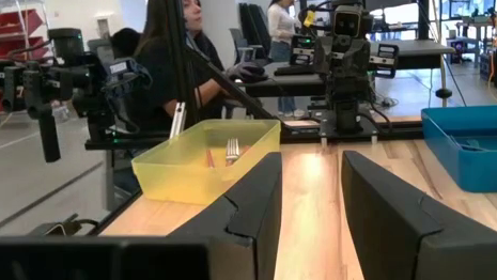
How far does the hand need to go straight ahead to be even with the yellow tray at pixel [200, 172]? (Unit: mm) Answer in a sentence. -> Counting only the direction the gripper points, the yellow tray at pixel [200, 172] is ahead of the jaw tips by 358 millimeters.
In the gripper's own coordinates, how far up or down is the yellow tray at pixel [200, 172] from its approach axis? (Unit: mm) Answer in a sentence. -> The up/down move of the end effector in its own frame that lines it up with the yellow tray at pixel [200, 172] is 224 millimeters down.
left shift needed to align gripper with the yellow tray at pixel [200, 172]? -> Yes.
